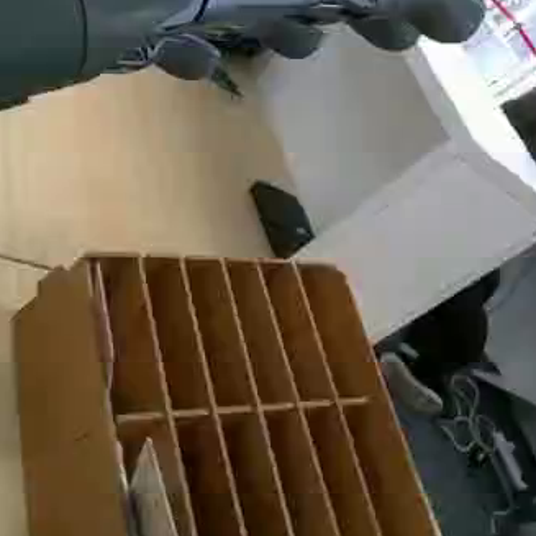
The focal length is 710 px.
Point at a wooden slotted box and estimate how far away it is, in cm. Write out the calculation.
Pixel: (251, 392)
Edge pixels: (22, 426), (399, 426)
Apparent size = 399 - 22 = 377 px
True size ~ 21.5 cm
Depth = focal length * true size / apparent size = 710 * 21.5 / 377 = 40.5 cm
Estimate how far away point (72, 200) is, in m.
0.54
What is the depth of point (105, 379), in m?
0.36
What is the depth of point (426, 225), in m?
0.57
